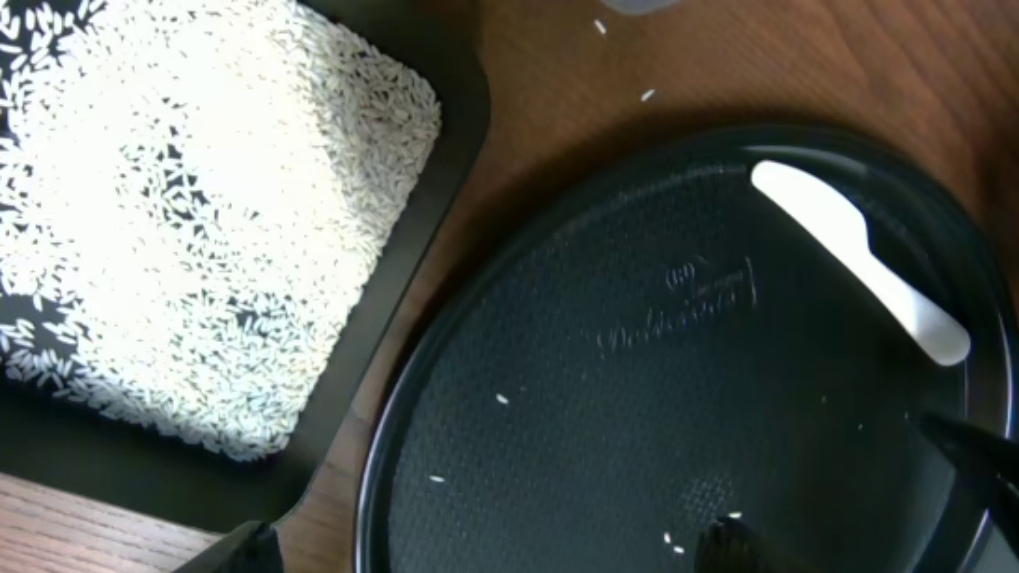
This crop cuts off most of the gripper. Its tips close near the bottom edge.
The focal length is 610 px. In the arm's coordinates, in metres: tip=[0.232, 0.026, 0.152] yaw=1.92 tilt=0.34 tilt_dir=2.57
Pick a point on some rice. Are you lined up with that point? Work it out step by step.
Rice: at (170, 223)
Going straight down, the gripper lands at: (385, 328)
Gap right in the picture ~ -0.073 m
Gap up in the picture ~ 0.042 m
Picture right, in the arm's axes = (cos(yaw), sin(yaw)) = (cos(1.92), sin(1.92)) = (-0.342, 0.940)
Picture up, in the arm's axes = (-sin(yaw), cos(yaw)) = (-0.940, -0.342)
Move = gap right * picture right + gap up * picture up = -0.073 * (-0.342, 0.940) + 0.042 * (-0.940, -0.342) = (-0.015, -0.083) m
New position = tip + move = (0.232, 0.026) + (-0.015, -0.083) = (0.217, -0.057) m
Length of the move = sqrt((-0.015)**2 + (-0.083)**2) = 0.084 m
Lined up (within 0.02 m)? 0.084 >= 0.02, so no
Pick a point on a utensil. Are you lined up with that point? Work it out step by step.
Utensil: at (861, 262)
Going straight down, the gripper lands at: (385, 328)
Gap right in the picture ~ 0.231 m
Gap up in the picture ~ 0.020 m
Picture right, in the arm's axes = (cos(yaw), sin(yaw)) = (cos(1.92), sin(1.92)) = (-0.342, 0.940)
Picture up, in the arm's axes = (-sin(yaw), cos(yaw)) = (-0.940, -0.342)
Move = gap right * picture right + gap up * picture up = 0.231 * (-0.342, 0.940) + 0.020 * (-0.940, -0.342) = (-0.098, 0.210) m
New position = tip + move = (0.232, 0.026) + (-0.098, 0.210) = (0.134, 0.236) m
Length of the move = sqrt((-0.098)**2 + 0.210**2) = 0.232 m
Lined up (within 0.02 m)? 0.232 >= 0.02, so no
